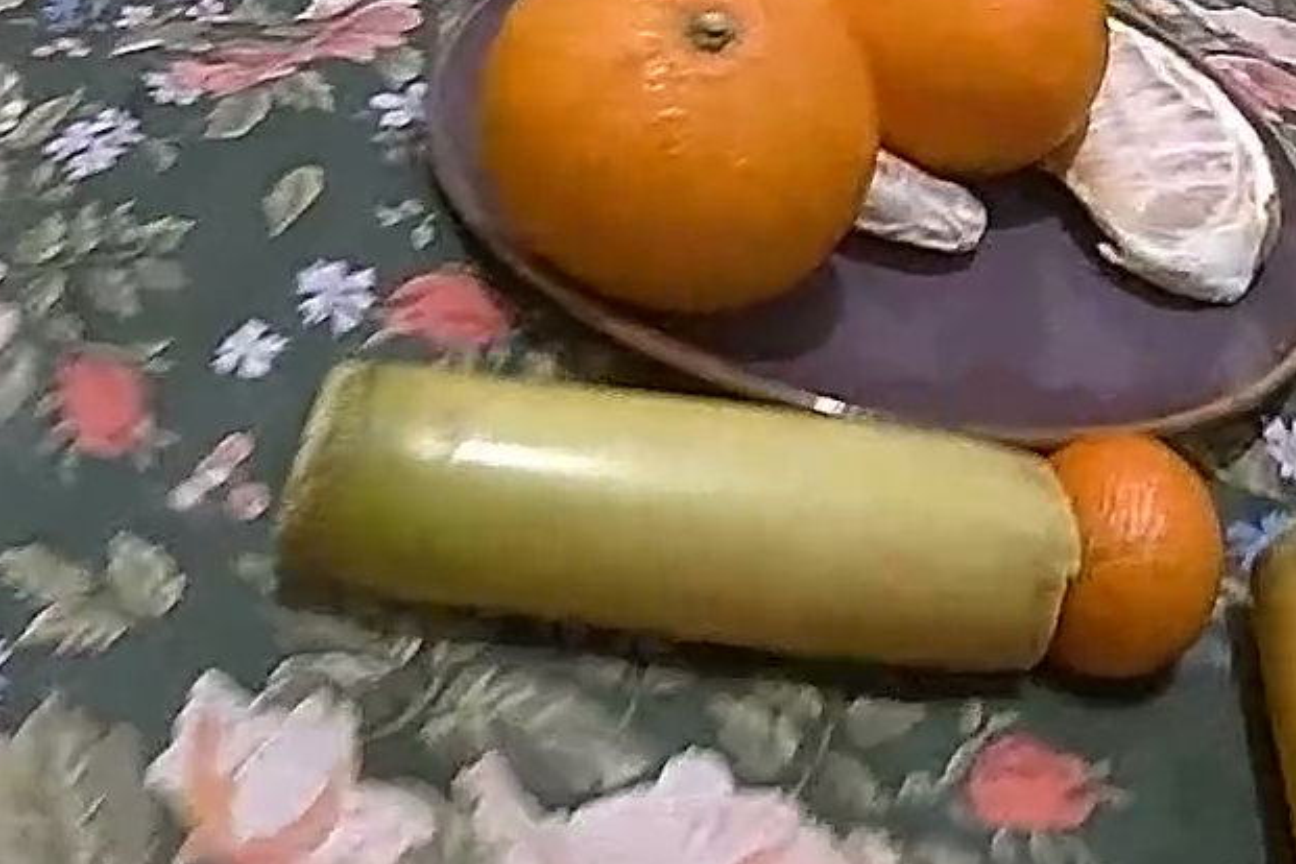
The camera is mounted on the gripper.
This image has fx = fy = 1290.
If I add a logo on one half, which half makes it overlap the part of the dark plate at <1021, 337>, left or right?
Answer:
right
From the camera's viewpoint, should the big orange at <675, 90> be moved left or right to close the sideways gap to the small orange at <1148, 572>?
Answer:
right
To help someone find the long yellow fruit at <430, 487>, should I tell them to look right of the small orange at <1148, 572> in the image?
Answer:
no
